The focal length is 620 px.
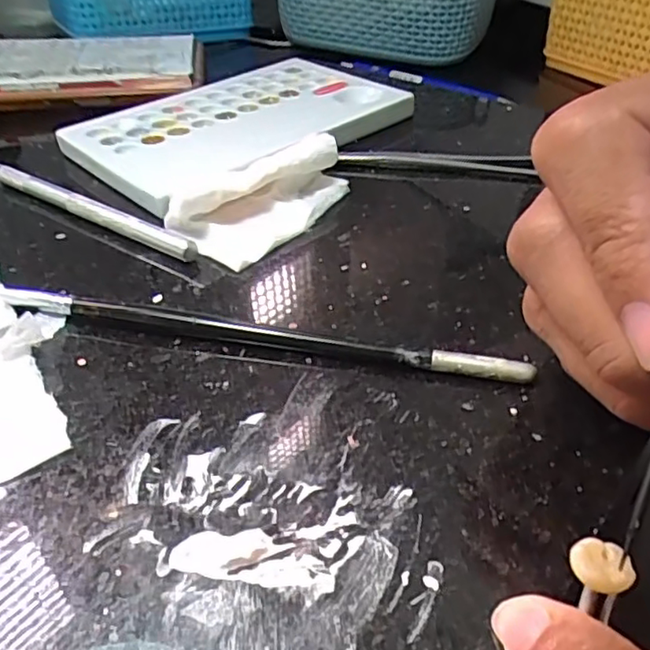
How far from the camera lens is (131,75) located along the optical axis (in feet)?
1.143

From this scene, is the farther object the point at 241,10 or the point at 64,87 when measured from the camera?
the point at 241,10

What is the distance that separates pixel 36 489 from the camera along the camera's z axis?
0.150m

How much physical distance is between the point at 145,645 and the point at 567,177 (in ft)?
0.394

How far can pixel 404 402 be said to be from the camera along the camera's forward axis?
0.556ft

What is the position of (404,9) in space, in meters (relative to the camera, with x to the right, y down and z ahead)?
(0.054, -0.213, 0.422)

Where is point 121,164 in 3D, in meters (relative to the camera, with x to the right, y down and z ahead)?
(-0.090, -0.071, 0.275)

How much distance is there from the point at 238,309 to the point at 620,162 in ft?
0.415

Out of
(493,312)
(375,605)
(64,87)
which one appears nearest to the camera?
(375,605)

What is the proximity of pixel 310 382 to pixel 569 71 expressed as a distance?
0.367m

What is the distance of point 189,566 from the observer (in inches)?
5.26

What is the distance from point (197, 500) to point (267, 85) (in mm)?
257

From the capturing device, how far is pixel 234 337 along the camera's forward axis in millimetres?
188

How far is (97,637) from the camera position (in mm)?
123

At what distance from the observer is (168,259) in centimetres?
22.9

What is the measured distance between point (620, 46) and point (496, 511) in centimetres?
36.0

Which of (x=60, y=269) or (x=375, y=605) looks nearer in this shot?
(x=375, y=605)

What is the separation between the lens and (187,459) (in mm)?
156

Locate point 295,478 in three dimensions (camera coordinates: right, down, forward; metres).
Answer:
(-0.007, 0.037, 0.151)

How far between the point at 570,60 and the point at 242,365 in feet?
1.199

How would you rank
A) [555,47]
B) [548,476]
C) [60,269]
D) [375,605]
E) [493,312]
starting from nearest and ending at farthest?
[375,605], [548,476], [493,312], [60,269], [555,47]

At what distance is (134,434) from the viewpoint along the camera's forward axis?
16.3 centimetres

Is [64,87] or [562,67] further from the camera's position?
[562,67]
